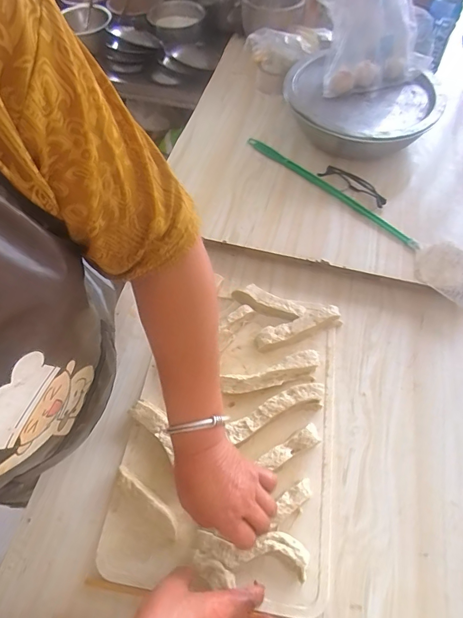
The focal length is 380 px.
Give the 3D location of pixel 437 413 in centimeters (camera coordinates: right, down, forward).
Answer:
(29.0, 14.7, 53.4)

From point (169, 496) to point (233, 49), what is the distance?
0.970 meters

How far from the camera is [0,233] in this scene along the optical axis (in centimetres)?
20.7

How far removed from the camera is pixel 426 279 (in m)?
0.610

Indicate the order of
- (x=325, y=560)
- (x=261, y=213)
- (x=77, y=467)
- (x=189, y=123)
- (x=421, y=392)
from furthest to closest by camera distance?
(x=189, y=123)
(x=261, y=213)
(x=421, y=392)
(x=77, y=467)
(x=325, y=560)

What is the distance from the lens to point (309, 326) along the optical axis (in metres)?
0.585

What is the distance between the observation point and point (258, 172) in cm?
75.4

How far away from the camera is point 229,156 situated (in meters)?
0.909

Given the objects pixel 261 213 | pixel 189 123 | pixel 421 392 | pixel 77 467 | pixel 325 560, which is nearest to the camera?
pixel 325 560

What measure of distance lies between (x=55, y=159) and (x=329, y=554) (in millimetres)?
495

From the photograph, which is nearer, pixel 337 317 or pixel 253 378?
pixel 253 378

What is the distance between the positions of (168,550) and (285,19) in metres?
1.021

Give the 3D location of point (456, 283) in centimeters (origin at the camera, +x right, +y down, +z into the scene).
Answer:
(36.2, -4.1, 60.8)

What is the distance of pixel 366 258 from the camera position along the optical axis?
624 millimetres

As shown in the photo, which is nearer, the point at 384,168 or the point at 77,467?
the point at 77,467

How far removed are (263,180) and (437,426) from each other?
0.515m

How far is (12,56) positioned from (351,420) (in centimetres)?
52.5

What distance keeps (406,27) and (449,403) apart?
68.2 centimetres

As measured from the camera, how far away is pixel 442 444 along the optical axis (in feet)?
1.687

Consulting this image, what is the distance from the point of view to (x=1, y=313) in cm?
22.2

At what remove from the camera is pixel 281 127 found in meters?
0.830

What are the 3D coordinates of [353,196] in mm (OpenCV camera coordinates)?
(227, -209, 704)

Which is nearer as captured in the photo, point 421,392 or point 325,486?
point 325,486
